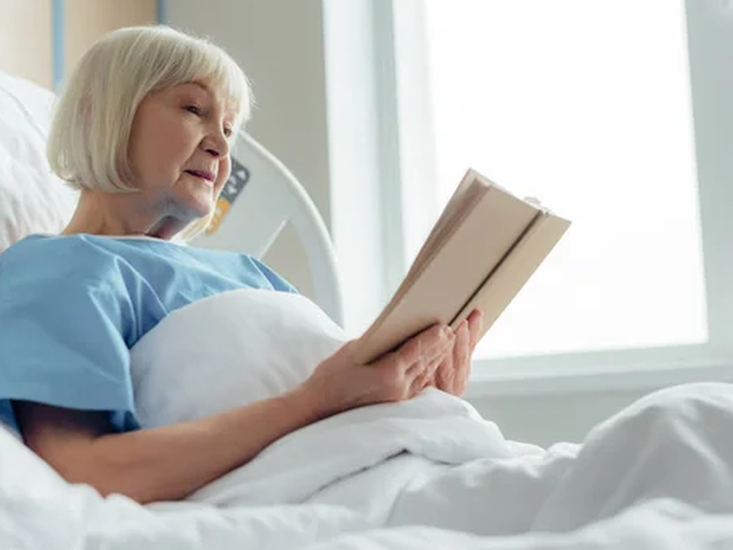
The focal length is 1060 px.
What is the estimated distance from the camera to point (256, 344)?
1.01 m

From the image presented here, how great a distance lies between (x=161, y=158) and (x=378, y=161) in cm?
118

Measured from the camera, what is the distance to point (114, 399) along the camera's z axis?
0.93m

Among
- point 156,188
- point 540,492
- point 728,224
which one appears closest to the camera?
point 540,492

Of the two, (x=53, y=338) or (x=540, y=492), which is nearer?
(x=540, y=492)

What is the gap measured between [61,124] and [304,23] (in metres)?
1.04

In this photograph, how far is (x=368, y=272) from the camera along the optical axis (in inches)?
90.3

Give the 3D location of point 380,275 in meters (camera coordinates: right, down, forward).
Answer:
(0.03, 0.00, 2.34)

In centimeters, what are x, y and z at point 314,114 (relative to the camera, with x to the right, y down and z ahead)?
(-11, -33, 219)

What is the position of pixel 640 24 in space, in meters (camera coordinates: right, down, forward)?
(0.57, -0.52, 2.18)

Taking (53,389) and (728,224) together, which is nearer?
(53,389)

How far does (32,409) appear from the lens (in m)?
0.95

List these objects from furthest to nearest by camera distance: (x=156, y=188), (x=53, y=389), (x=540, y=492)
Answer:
(x=156, y=188) > (x=53, y=389) > (x=540, y=492)

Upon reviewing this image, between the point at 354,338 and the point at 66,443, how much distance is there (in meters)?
0.30

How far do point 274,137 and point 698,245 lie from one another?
889 millimetres

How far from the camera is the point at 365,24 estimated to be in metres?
2.39

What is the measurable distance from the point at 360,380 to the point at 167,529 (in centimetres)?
34

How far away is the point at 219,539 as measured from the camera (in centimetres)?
65

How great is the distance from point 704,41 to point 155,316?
1.38 m

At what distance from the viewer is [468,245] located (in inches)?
38.1

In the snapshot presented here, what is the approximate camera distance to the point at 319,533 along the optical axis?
701mm

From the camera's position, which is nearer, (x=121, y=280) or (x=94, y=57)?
(x=121, y=280)

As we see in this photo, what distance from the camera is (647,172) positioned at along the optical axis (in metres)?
2.15
